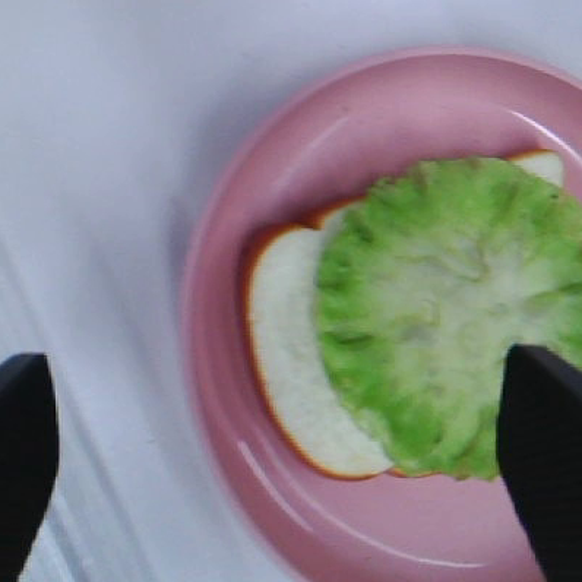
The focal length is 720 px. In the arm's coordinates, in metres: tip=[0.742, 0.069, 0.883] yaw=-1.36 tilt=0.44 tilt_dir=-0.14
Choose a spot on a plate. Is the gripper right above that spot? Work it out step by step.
Plate: at (383, 534)
Going straight down, the gripper lands at: (204, 318)
Offset right in the picture ≈ 0.070 m
Offset up in the picture ≈ -0.081 m
Picture right, in the arm's axes = (cos(yaw), sin(yaw)) = (cos(-1.36), sin(-1.36)) = (0.209, -0.978)
Picture up, in the arm's axes = (-sin(yaw), cos(yaw)) = (0.978, 0.209)
Move = offset right × picture right + offset up × picture up = 0.070 × (0.209, -0.978) + (-0.081) × (0.978, 0.209) = (-0.065, -0.085) m
Goal = tip + move = (0.742, 0.069) + (-0.065, -0.085) = (0.677, -0.016) m
Length of the move = √((-0.065)² + (-0.085)²) = 0.107 m
Lined up (within 0.02 m)? 0.107 ≥ 0.02, so no
